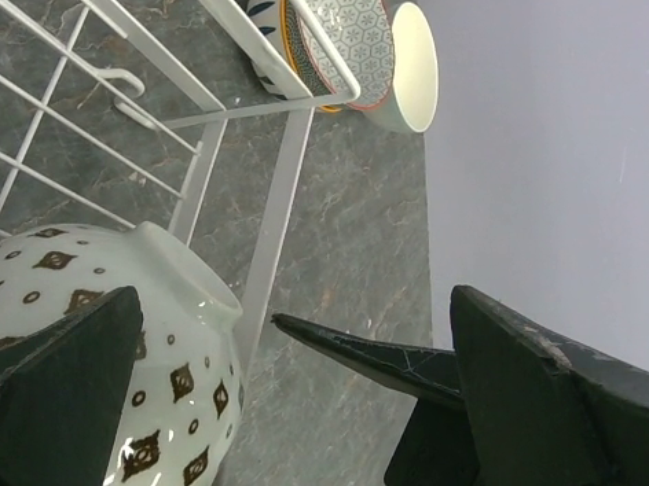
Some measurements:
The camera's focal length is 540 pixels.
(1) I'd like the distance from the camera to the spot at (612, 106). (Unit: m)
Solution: Seen from the camera, the spot at (612, 106) lies at a depth of 0.620 m.
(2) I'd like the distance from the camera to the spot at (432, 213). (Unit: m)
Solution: Seen from the camera, the spot at (432, 213) lies at a depth of 0.742 m.
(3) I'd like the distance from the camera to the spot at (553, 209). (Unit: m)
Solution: Seen from the camera, the spot at (553, 209) lies at a depth of 0.667 m.
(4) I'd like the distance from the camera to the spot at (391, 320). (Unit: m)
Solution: Seen from the camera, the spot at (391, 320) lies at a depth of 0.621 m.
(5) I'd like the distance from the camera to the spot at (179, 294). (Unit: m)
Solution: Seen from the camera, the spot at (179, 294) lies at a depth of 0.171 m.
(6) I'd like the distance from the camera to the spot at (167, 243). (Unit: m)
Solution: Seen from the camera, the spot at (167, 243) lies at a depth of 0.182 m.
